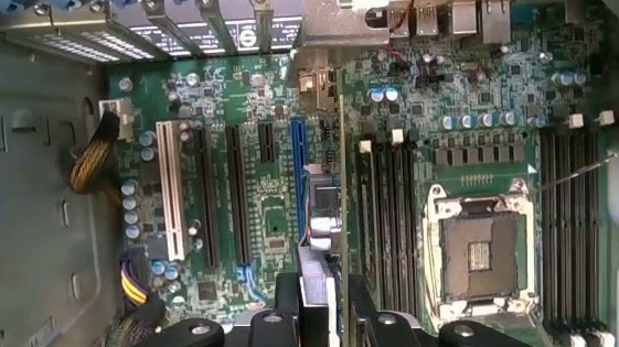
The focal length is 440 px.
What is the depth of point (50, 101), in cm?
21.2
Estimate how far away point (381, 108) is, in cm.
27.8
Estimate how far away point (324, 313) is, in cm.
12.3
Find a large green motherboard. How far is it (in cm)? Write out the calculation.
Pixel: (462, 119)
Endpoints: (132, 198), (602, 189)
Apparent size = sqrt((602 - 132)^2 + (198 - 189)^2) = 470 px
Physical size: about 30.8 cm
Depth = focal length * physical size / apparent size = 440 * 30.8 / 470 = 28.8 cm
